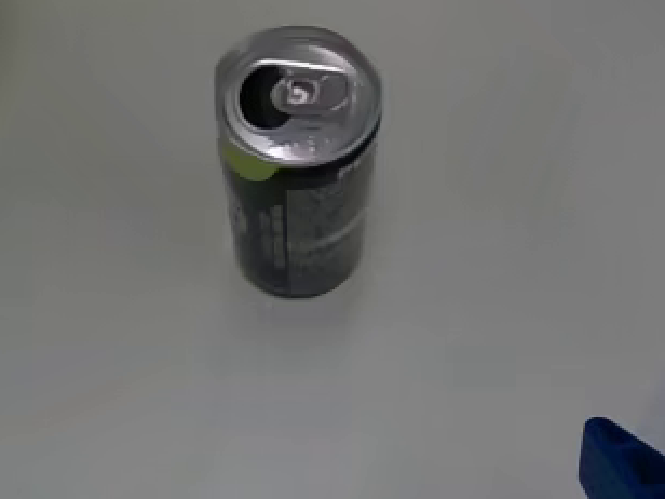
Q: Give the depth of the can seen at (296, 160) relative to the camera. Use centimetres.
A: About 25.0cm from the camera.
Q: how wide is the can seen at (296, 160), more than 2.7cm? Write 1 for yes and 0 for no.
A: 1
